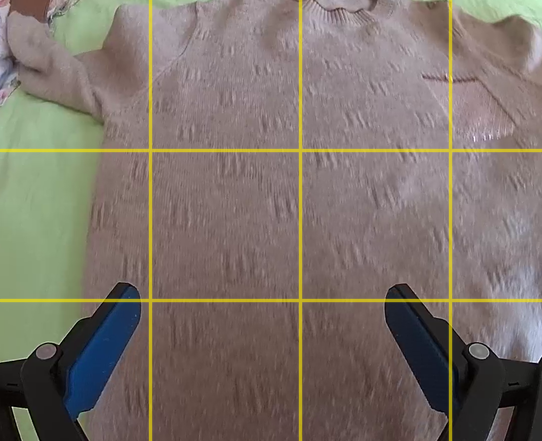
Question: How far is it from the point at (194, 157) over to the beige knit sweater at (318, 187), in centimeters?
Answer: approximately 9.0 centimetres

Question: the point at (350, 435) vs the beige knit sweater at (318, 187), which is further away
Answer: the beige knit sweater at (318, 187)

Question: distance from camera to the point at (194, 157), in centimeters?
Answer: approximately 21.2 centimetres

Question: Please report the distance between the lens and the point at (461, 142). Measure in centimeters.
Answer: approximately 21.4 centimetres

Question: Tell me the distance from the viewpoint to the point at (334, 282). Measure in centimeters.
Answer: approximately 16.6 centimetres

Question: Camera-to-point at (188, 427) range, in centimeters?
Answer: approximately 13.1 centimetres

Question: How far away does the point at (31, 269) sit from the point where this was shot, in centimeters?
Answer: approximately 18.2 centimetres

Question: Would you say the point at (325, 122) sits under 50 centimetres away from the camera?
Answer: yes

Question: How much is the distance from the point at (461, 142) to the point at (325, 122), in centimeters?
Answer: approximately 11.7 centimetres

